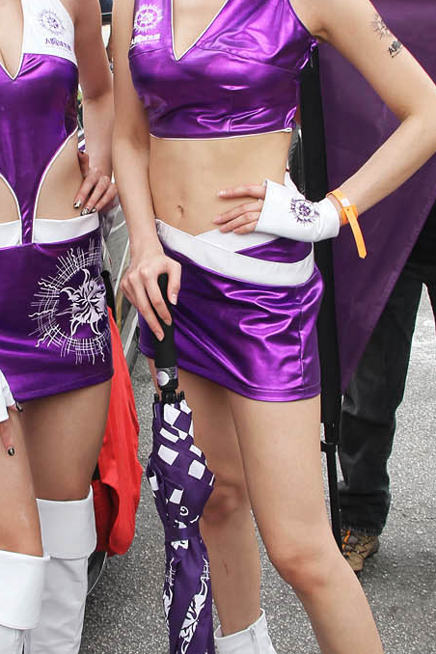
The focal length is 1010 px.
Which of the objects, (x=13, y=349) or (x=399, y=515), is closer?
(x=13, y=349)

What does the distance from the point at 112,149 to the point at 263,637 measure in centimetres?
111

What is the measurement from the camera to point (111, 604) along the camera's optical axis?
9.42 feet

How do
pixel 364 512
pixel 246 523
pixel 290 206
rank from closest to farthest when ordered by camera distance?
pixel 290 206 → pixel 246 523 → pixel 364 512

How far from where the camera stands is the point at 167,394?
1867 millimetres

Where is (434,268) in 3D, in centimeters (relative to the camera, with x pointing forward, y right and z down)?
(276, 58, -16)

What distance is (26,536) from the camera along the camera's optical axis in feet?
6.16

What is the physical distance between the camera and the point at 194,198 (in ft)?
6.25

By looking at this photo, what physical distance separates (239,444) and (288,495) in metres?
0.16

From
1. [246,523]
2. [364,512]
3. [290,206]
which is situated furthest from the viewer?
[364,512]

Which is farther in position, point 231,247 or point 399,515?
point 399,515

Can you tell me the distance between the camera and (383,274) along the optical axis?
2474 mm

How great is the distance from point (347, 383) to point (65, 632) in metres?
0.89

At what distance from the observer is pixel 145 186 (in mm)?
2001

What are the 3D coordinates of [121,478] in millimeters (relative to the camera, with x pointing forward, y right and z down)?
(2540, -245, 381)

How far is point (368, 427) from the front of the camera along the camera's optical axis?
9.60 ft

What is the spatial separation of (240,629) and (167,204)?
0.94 m

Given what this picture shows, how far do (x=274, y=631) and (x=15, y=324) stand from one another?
1273 millimetres

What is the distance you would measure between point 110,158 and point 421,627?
59.1 inches

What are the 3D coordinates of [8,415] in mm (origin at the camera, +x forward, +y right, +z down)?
(1798, -377, 159)

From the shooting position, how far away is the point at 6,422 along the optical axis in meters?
1.80

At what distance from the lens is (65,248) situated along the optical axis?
1956mm
